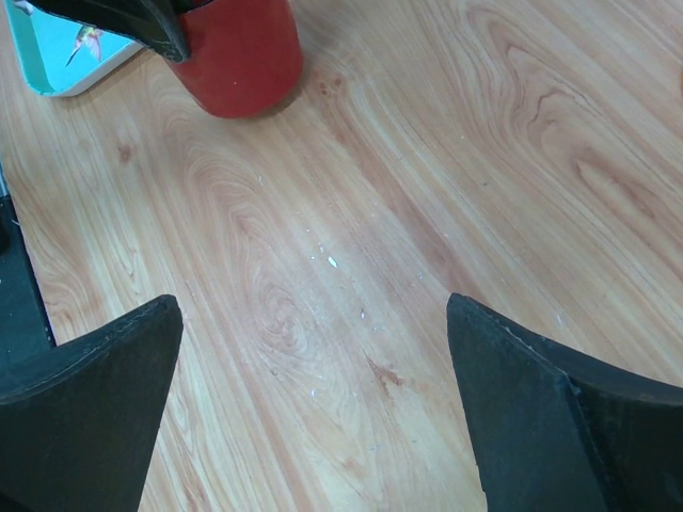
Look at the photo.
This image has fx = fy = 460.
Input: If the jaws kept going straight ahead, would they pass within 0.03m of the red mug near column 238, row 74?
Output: No
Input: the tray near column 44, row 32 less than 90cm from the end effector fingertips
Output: Yes
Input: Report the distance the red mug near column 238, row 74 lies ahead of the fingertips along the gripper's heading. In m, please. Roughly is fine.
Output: 0.18m
